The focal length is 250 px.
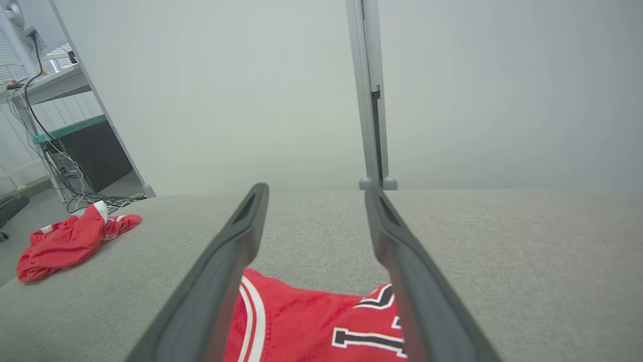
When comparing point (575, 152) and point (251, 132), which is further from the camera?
point (251, 132)

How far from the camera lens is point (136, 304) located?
0.947 feet

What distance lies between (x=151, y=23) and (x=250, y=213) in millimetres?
908

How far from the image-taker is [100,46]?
0.801m

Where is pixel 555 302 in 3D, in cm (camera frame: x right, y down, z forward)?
(20.8, 11.1, 20.5)

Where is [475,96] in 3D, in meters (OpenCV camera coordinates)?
(0.355, -0.185, 0.552)

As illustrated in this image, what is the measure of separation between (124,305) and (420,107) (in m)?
0.663

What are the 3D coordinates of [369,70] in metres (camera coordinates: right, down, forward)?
(0.122, -0.265, 0.607)

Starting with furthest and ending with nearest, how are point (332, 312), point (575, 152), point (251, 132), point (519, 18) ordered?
point (251, 132) → point (575, 152) → point (519, 18) → point (332, 312)

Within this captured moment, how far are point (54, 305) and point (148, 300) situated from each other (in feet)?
0.519

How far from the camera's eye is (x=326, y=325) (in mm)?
199

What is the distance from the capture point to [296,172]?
2.627 feet

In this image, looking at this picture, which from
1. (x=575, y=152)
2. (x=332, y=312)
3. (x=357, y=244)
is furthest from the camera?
(x=575, y=152)

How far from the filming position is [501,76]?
1.704ft

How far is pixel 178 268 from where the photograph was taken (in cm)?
33.4

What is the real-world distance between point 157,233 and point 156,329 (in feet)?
1.512

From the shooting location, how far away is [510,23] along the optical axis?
1.554 ft

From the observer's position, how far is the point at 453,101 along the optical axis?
57.1 cm

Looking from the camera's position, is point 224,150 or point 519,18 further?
point 224,150

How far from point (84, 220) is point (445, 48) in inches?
31.01

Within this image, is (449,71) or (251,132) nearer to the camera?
(449,71)

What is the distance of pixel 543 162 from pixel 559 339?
54.4 centimetres

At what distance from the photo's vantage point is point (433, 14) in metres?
0.507
